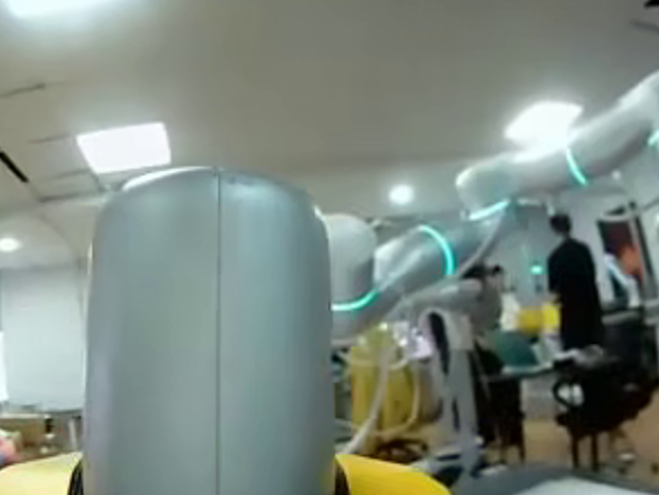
How far from the camera would you say the probe near (208,464) is?
approximately 7 centimetres
In this picture, how far from the camera is the spot at pixel (554,95)?
approximately 367 centimetres
Calculate the distance from the spot at pixel (12,199) to the probe near (208,464).
approximately 404 centimetres
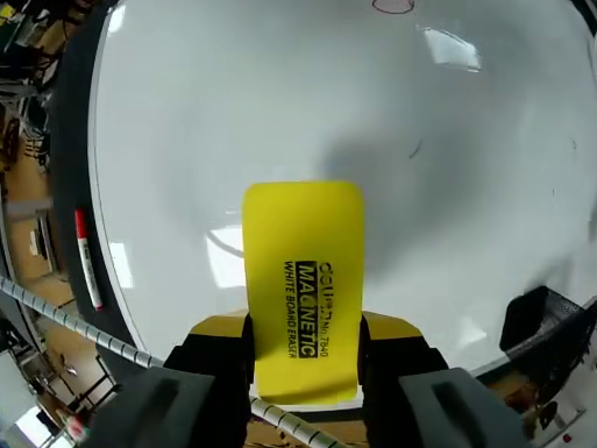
How far from the camera would you say the spot at pixel (464,87) is?
approximately 15 centimetres
In this picture, how far from the camera is the flat yellow eraser near (304,261)?
approximately 9 centimetres
Calculate the distance from the flat yellow eraser near (304,261) to the spot at pixel (490,89).
approximately 23 centimetres
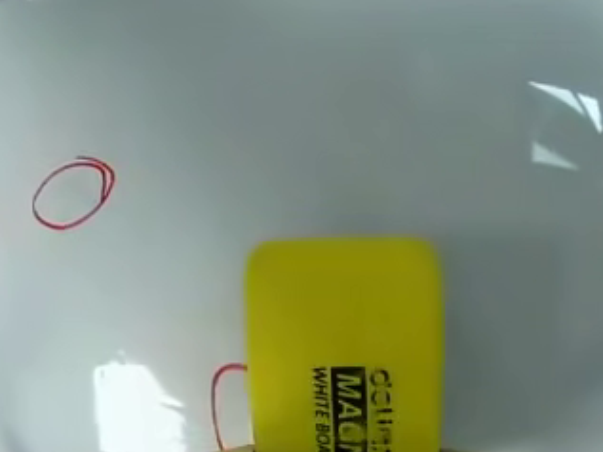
How far from the camera would you say the eraser near (343,367) is?
approximately 8 centimetres
In this picture, how far from the camera is the spot at pixel (38,392)?
approximately 13 centimetres
Calculate the distance from the eraser near (343,367) to the spot at pixel (390,443).
approximately 2 centimetres
